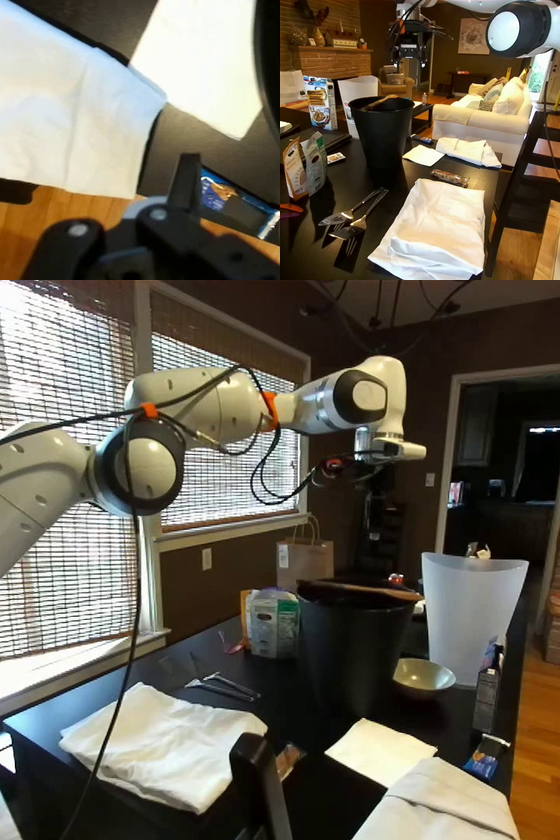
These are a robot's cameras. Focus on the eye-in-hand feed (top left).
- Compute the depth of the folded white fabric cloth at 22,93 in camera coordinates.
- Approximately 59.2 centimeters.
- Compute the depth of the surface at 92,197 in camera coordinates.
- Approximately 156.5 centimeters.
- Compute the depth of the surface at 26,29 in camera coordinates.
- Approximately 55.5 centimeters.
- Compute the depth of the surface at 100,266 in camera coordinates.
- Approximately 11.2 centimeters.
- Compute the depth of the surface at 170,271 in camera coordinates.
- Approximately 10.8 centimeters.
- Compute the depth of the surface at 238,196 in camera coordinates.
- Approximately 58.5 centimeters.
